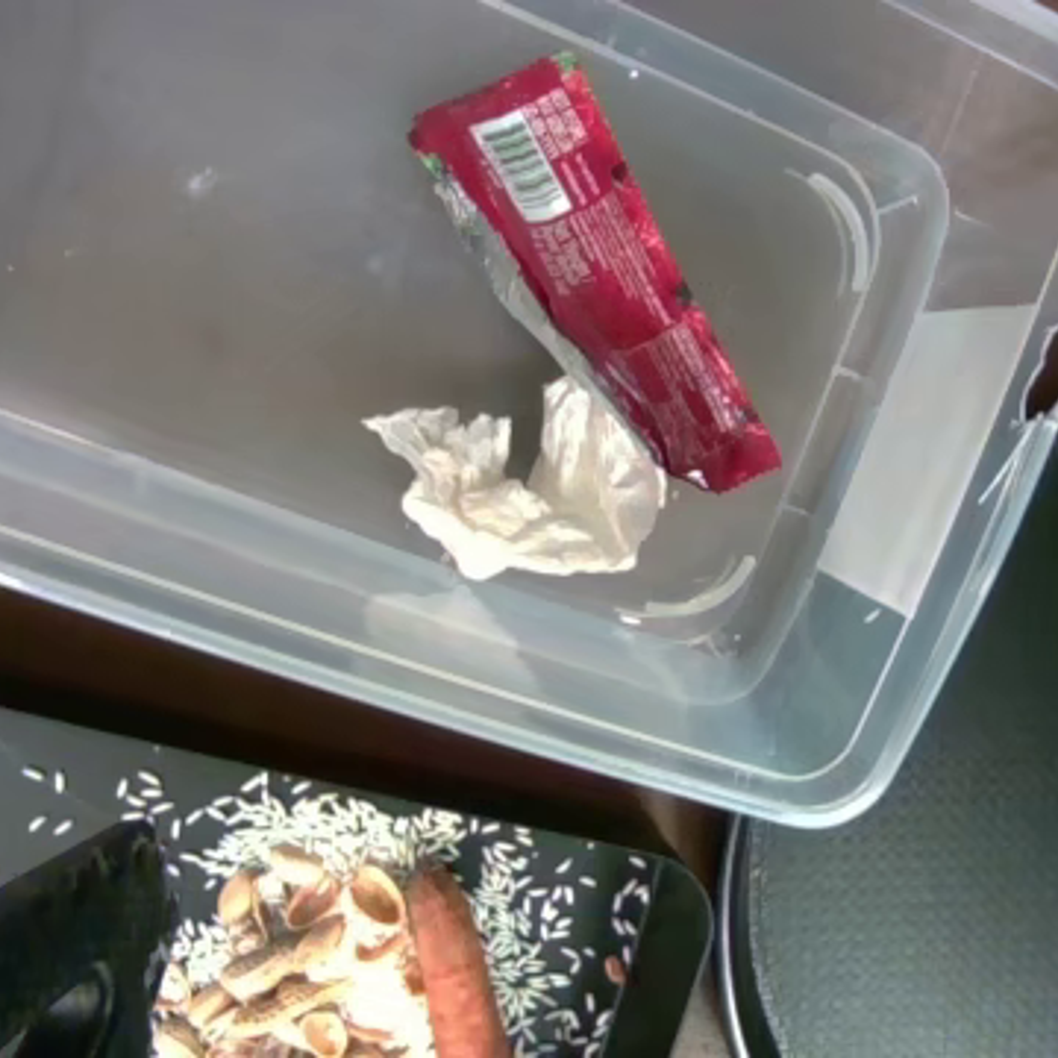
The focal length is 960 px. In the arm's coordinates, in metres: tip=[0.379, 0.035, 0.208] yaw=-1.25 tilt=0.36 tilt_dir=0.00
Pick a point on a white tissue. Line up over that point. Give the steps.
White tissue: at (559, 527)
Spot straight below the gripper: (564, 574)
Gap right in the image ≈ -0.001 m
Gap up in the image ≈ 0.014 m
Image right, in the arm's axes = (cos(yaw), sin(yaw)) = (cos(-1.25), sin(-1.25)) = (0.315, -0.949)
Image up, in the arm's axes = (-sin(yaw), cos(yaw)) = (0.949, 0.315)
Move = gap right × image right + gap up × image up = -0.001 × (0.315, -0.949) + 0.014 × (0.949, 0.315) = (0.013, 0.005) m
Target = tip + move = (0.379, 0.035) + (0.013, 0.005) = (0.392, 0.040) m
Distance to move = √(0.013² + 0.005²) = 0.014 m
Already lined up (within 0.02 m)? 0.014 < 0.02, so yes
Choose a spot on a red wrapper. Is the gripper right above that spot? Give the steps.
Red wrapper: at (518, 148)
Spot straight below the gripper: (564, 574)
Gap right in the image ≈ -0.011 m
Gap up in the image ≈ 0.121 m
Image right, in the arm's axes = (cos(yaw), sin(yaw)) = (cos(-1.25), sin(-1.25)) = (0.315, -0.949)
Image up, in the arm's axes = (-sin(yaw), cos(yaw)) = (0.949, 0.315)
Move = gap right × image right + gap up × image up = -0.011 × (0.315, -0.949) + 0.121 × (0.949, 0.315) = (0.111, 0.049) m
Target = tip + move = (0.379, 0.035) + (0.111, 0.049) = (0.490, 0.084) m
Distance to move = √(0.111² + 0.049²) = 0.121 m
Lined up (within 0.02 m)? 0.121 ≥ 0.02, so no
